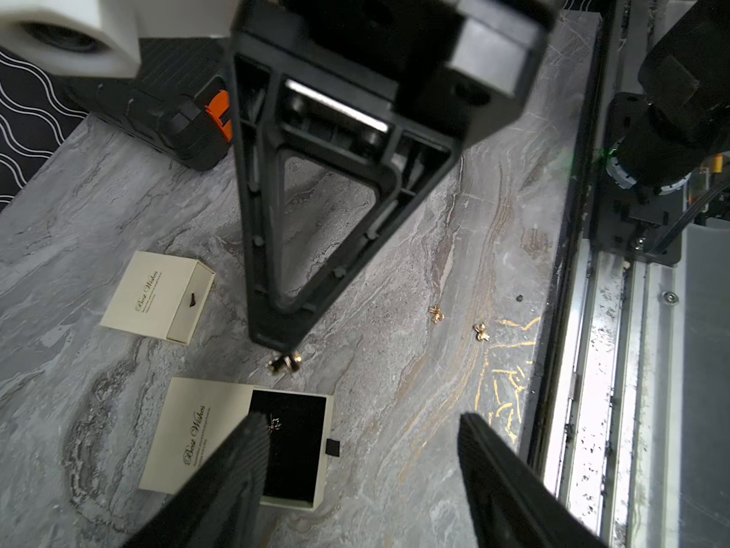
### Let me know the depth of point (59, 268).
~0.380 meters

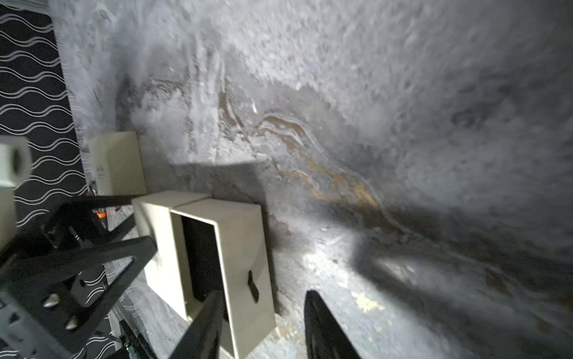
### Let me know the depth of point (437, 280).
~0.088 meters

